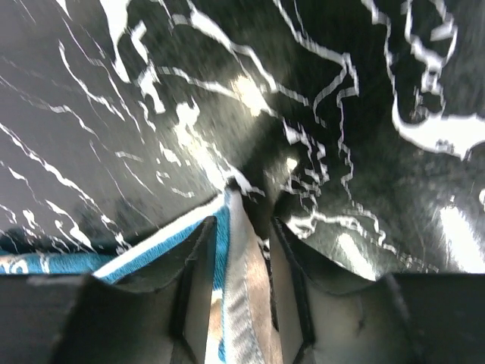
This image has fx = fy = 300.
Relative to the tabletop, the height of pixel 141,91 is 0.0 centimeters.
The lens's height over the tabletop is 11.0 centimeters.
